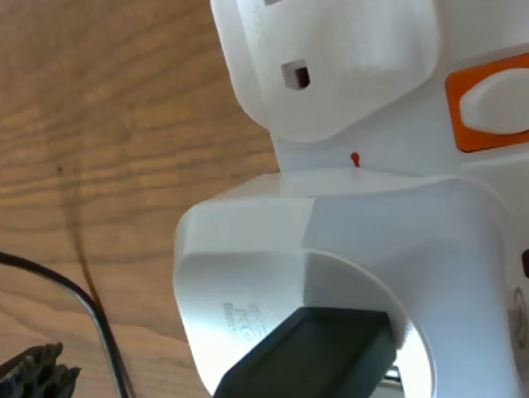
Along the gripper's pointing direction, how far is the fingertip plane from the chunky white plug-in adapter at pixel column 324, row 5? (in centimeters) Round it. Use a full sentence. Looking down the gripper's axis, the fingertips are behind the chunky white plug-in adapter at pixel column 324, row 5 by 3cm.
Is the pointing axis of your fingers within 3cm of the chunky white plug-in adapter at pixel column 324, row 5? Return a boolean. false
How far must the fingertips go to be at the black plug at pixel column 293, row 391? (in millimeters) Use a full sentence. The distance separating the black plug at pixel column 293, row 391 from the fingertips is 39mm.
